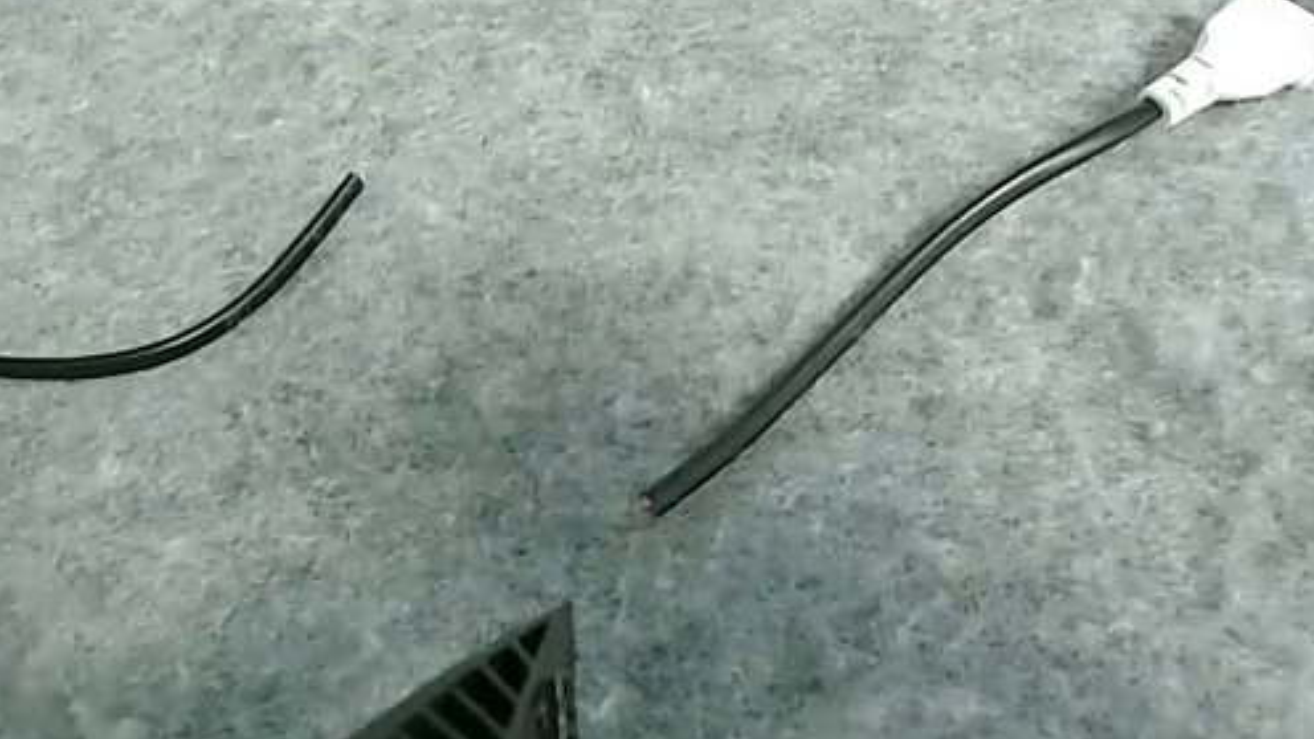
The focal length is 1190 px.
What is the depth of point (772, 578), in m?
0.201
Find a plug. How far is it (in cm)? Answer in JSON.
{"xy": [1262, 49], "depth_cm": 23.7}
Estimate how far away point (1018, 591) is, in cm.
19.7
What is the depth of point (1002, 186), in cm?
23.5
